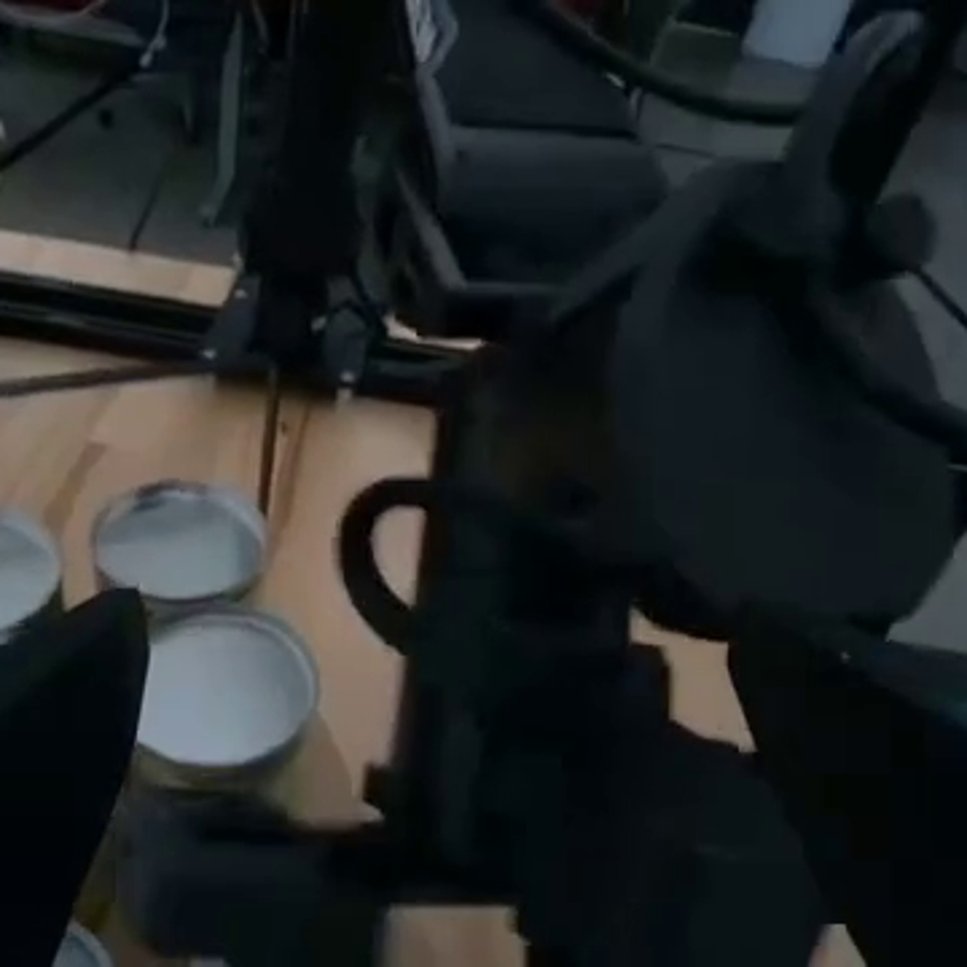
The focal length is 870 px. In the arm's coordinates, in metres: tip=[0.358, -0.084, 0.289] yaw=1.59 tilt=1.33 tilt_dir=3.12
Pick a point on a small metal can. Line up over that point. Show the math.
Small metal can: pixel (232, 675)
Where the gripper would land: below the picture
Error right in the picture ≈ -0.036 m
Error up in the picture ≈ 0.124 m
Picture right, in the arm's axes = (cos(yaw), sin(yaw)) = (cos(1.59), sin(1.59)) = (-0.019, 1.000)
Picture up, in the arm's axes = (-sin(yaw), cos(yaw)) = (-1.000, -0.019)
Move = error right × picture right + error up × picture up = -0.036 × (-0.019, 1.000) + 0.124 × (-1.000, -0.019) = (-0.123, -0.038) m
New position = tip + move = (0.358, -0.084) + (-0.123, -0.038) = (0.235, -0.122) m
Length of the move = √((-0.123)² + (-0.038)²) = 0.129 m
Lined up before moving (within 0.02 m)? 0.129 ≥ 0.02, so no
